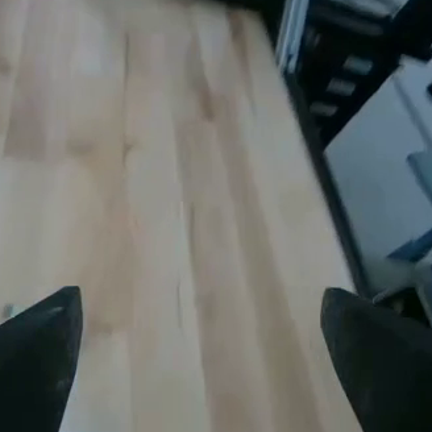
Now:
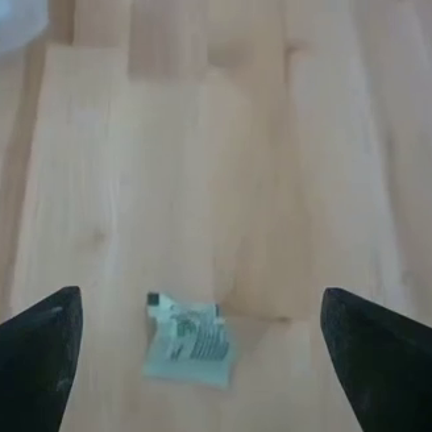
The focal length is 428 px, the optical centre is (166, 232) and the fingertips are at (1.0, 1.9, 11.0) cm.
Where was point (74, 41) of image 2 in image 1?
out of view
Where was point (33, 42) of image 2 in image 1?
out of view
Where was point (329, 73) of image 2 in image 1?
[154, 164]
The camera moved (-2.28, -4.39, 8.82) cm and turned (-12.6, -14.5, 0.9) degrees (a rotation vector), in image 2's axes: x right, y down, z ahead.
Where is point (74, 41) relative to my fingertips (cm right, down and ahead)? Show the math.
In image 1: out of view, so can't triangulate
Estimated depth ~ 27.0 cm
Right of the camera = (x - centre x) * depth / focal length = (74 - 166) * 27.0 / 428 = -5.8 cm
Down from the camera = (y - centre y) * depth / focal length = (41 - 232) * 27.0 / 428 = -12.0 cm
From the fingertips = (right, down, depth) - fingertips = (-5.8, -12.0, 27.0) - (1.0, 1.9, 11.0) = (-6.8, -13.9, 16.0) cm
Is that point where the fingertips would close? no
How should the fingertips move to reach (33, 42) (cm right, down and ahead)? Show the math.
In image 1: out of view, so can't triangulate
Estimated depth ~ 25.9 cm
Right of the camera = (x - centre x) * depth / focal length = (33 - 166) * 25.9 / 428 = -8.0 cm
Down from the camera = (y - centre y) * depth / focal length = (42 - 232) * 25.9 / 428 = -11.5 cm
From the fingertips = (right, down, depth) - fingertips = (-8.0, -11.5, 25.9) - (1.0, 1.9, 11.0) = (-9.0, -13.4, 14.9) cm
Is that point where the fingertips would close? no
